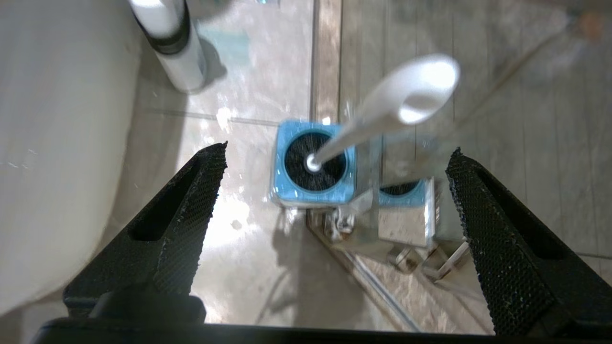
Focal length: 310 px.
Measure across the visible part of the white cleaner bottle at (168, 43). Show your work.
Real size ≈ 5.9 cm
Edges: (154, 49), (195, 33)
Apparent size = √((195 - 154)² + (49 - 33)²) = 44 px
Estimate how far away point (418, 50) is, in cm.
61.9
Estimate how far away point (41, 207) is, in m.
0.319
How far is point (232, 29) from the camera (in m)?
0.570
